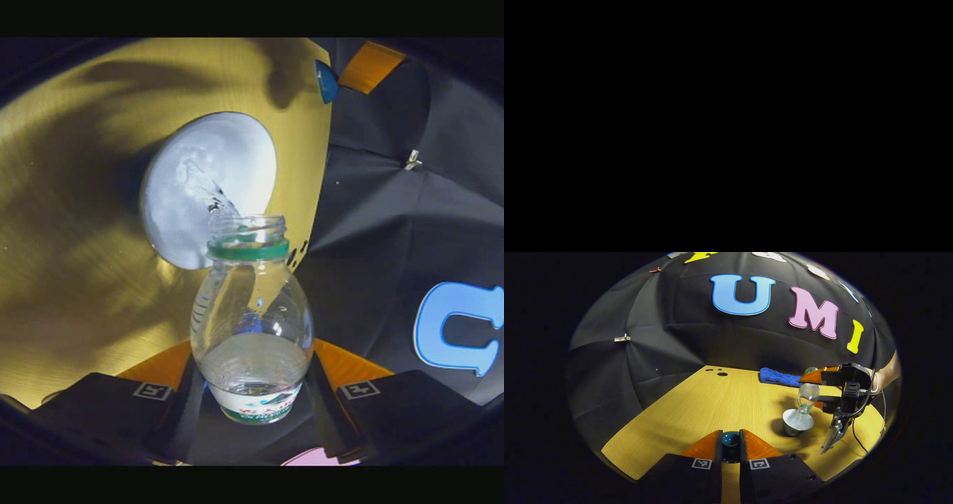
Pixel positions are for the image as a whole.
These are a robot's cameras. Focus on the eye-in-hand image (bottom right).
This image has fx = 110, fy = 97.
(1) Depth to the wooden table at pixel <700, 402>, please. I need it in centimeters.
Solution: 32.6
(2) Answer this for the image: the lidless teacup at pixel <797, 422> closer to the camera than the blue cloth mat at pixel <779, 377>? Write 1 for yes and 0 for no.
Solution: 1
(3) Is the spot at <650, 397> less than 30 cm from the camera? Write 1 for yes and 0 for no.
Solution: 0
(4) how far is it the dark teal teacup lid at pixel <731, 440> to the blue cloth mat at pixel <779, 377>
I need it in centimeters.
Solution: 49.2
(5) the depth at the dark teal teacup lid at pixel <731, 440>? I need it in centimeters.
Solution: 11.7
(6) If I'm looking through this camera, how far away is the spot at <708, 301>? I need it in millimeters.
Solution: 429
